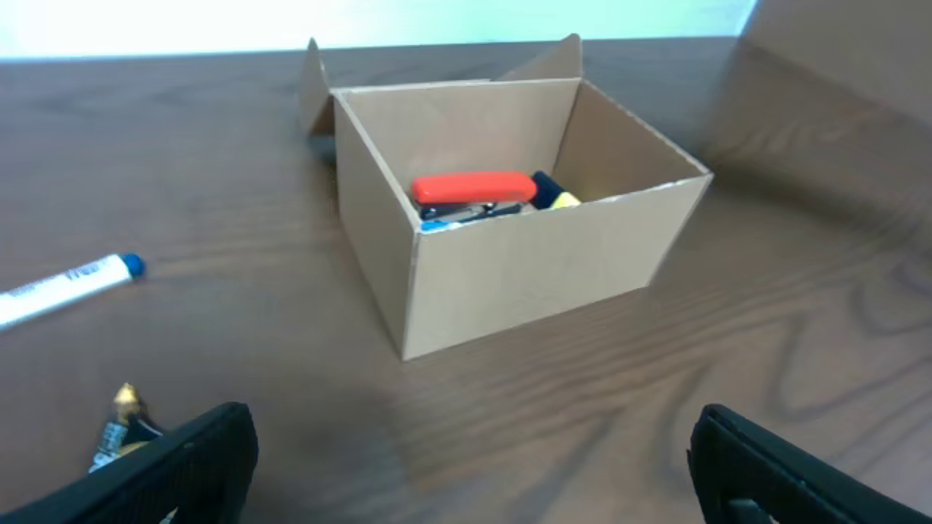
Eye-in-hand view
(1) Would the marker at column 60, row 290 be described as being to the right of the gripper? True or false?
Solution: False.
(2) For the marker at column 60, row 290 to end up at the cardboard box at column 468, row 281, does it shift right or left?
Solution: right
